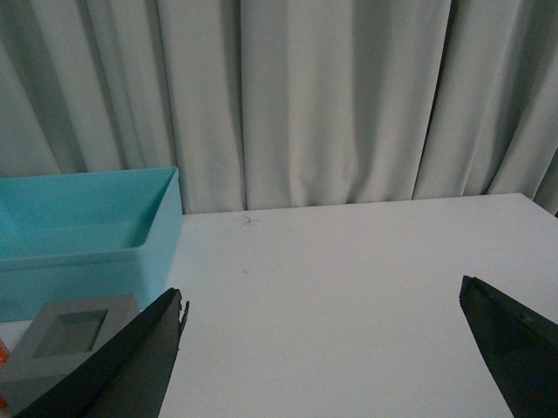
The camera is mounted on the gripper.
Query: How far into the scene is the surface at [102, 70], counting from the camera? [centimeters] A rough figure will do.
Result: ~51 cm
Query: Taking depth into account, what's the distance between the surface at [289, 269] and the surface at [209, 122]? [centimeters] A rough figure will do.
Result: ~27 cm
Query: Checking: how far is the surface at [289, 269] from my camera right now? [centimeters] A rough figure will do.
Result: ~52 cm
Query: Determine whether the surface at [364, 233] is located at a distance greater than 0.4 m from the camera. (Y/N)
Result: Y
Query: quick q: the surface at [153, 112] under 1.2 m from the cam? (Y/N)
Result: Y
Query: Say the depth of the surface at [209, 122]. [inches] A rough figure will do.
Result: ~22 in
